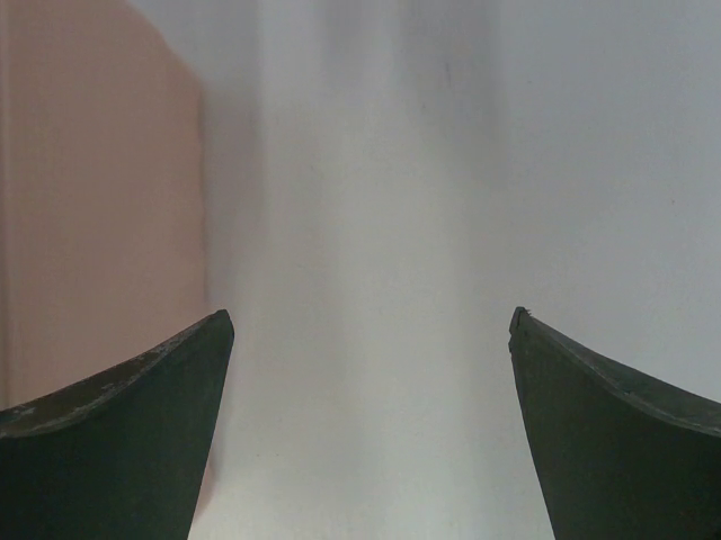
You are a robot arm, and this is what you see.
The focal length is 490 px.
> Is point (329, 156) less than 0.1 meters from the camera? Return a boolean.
False
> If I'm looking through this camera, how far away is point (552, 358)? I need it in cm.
11.1
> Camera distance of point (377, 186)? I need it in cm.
23.8
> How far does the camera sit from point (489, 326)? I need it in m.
0.224
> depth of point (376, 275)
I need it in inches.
9.4
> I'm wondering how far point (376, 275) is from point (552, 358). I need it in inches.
5.2
